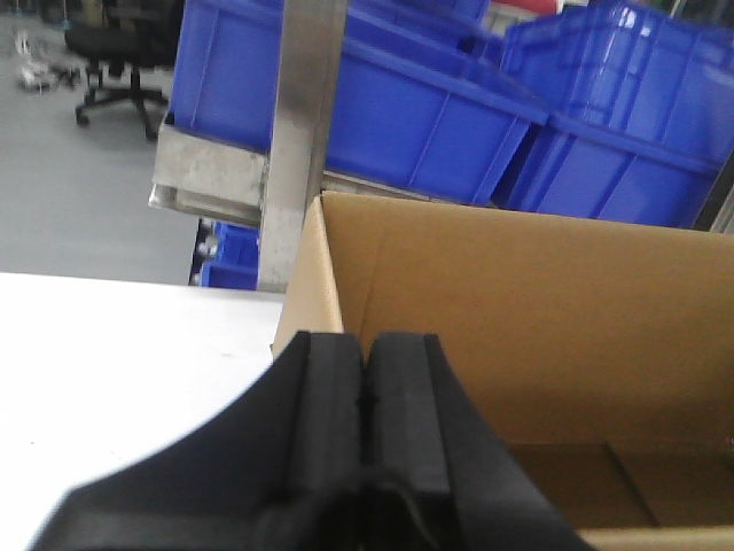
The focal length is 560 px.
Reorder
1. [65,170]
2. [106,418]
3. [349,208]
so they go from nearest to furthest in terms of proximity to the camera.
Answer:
1. [349,208]
2. [106,418]
3. [65,170]

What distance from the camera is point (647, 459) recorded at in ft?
1.829

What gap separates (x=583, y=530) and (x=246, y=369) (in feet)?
1.144

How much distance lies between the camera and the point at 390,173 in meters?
0.734

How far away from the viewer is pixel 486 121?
71.9cm

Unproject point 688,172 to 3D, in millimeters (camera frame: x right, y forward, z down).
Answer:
(474, 814, -110)

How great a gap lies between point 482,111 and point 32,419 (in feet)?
1.932

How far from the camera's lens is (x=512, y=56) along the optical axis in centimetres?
97.1

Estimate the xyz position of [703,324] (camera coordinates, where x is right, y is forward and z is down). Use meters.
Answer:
(0.309, 0.507, 0.066)

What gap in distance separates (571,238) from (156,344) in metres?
0.433

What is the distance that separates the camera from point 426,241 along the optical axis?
0.421 metres

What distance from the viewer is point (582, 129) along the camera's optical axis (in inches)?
29.25

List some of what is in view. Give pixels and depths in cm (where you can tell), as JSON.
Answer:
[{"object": "white desk", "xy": [116, 367], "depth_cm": 57.3}, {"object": "open box", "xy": [516, 346], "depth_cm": 48.8}, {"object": "black office chair", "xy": [116, 59]}, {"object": "grey floor", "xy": [69, 195], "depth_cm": 246.5}, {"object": "shelf", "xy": [301, 127], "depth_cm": 59.8}]

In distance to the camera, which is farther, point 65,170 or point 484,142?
point 65,170

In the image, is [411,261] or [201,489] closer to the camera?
[201,489]

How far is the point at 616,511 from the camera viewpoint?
495mm

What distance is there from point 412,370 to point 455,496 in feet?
0.102

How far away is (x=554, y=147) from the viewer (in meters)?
0.749
